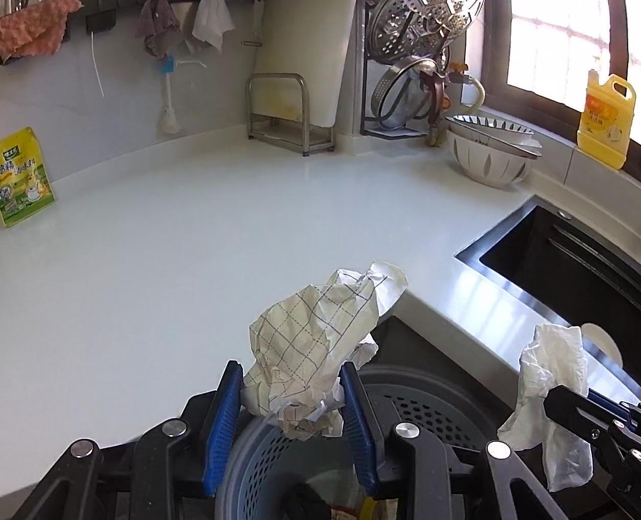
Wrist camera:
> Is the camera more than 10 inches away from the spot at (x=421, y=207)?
yes
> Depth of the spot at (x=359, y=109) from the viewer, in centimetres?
59.5 centimetres
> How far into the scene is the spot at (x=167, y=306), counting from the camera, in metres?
0.249 metres
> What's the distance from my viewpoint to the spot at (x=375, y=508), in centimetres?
30.4 centimetres
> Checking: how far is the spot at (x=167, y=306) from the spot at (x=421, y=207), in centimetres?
36.1 centimetres
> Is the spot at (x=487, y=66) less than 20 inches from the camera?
no
